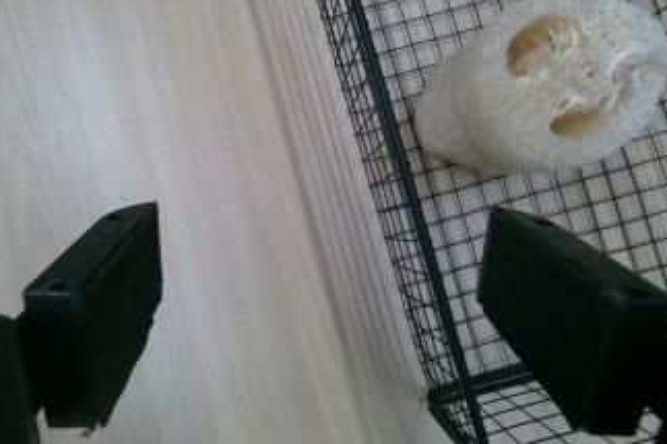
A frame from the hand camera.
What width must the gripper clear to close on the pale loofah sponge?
Around 6.0 centimeters across.
